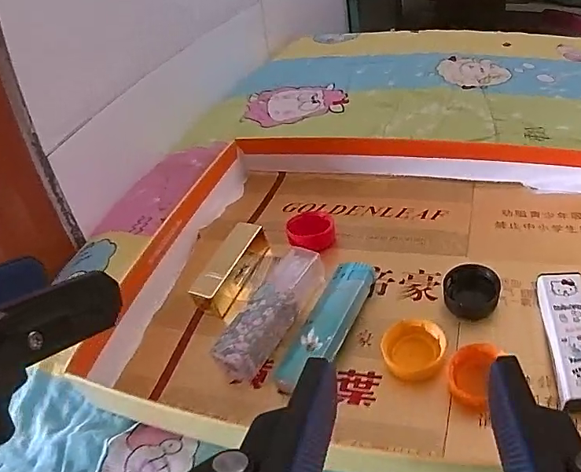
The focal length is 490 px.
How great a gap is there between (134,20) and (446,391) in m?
0.42

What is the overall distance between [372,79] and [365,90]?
34mm

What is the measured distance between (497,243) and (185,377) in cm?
19.8

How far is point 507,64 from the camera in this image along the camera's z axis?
20.29 inches

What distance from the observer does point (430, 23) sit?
176.3 centimetres

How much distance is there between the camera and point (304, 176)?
0.38 meters

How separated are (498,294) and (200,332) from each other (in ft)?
0.54

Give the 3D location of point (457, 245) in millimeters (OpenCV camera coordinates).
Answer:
(100, 6, 278)

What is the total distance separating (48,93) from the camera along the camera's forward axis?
1.105ft

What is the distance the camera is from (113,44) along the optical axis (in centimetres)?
39.7

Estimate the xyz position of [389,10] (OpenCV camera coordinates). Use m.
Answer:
(0.323, -0.828, 1.604)

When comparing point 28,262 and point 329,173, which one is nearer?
point 28,262

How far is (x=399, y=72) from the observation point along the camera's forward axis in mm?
532

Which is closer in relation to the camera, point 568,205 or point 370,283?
point 370,283

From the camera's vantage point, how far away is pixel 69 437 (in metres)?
0.23

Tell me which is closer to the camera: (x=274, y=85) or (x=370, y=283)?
(x=370, y=283)

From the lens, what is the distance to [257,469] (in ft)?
0.26

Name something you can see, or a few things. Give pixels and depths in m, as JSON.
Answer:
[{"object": "gold box", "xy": [229, 269], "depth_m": 0.280}, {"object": "floral lighter", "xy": [326, 328], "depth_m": 0.237}, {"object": "red cap", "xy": [311, 232], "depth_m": 0.311}, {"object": "white Hello Kitty lighter", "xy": [575, 345], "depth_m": 0.192}, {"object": "black cap", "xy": [472, 290], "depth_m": 0.238}]
